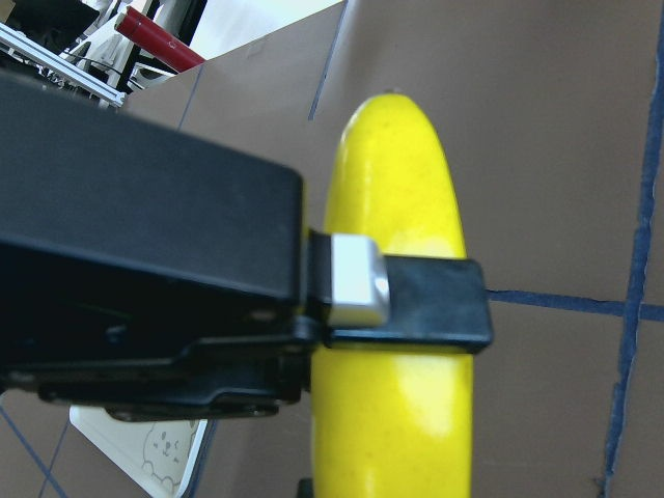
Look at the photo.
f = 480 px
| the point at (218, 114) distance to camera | 33 inches. |
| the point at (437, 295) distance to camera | 5 inches. |
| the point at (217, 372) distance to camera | 5 inches. |
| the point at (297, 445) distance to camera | 18 inches. |
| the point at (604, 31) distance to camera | 15 inches. |
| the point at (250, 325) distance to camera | 4 inches. |
